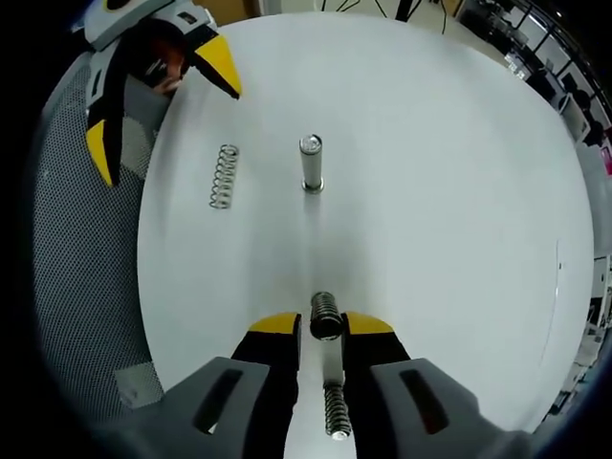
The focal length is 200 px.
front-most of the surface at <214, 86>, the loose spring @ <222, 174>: loose spring @ <222, 174>
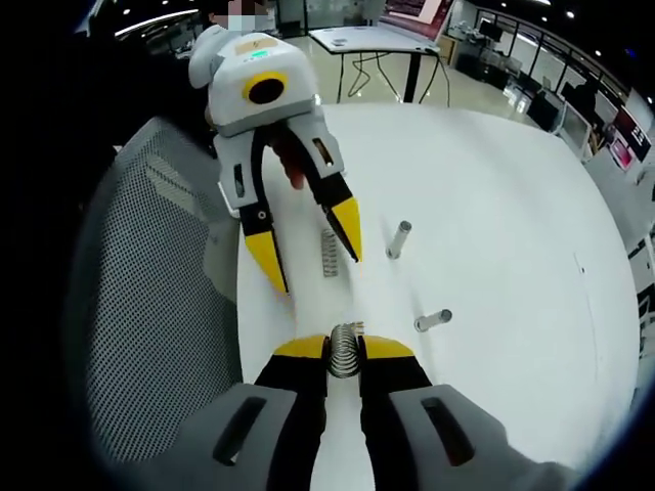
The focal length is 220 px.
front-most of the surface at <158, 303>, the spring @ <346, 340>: spring @ <346, 340>
